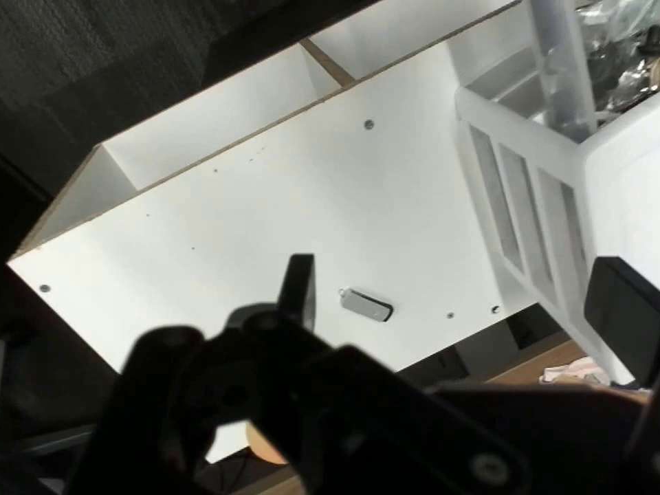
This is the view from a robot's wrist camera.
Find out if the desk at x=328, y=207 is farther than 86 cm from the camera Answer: no
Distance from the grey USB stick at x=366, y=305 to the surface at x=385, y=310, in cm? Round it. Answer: 2 cm
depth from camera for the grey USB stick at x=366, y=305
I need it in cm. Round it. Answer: 48 cm
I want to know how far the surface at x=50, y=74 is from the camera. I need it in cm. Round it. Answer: 106 cm
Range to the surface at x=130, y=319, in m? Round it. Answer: 0.45 m
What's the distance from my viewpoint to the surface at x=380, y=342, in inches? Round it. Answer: 20 in
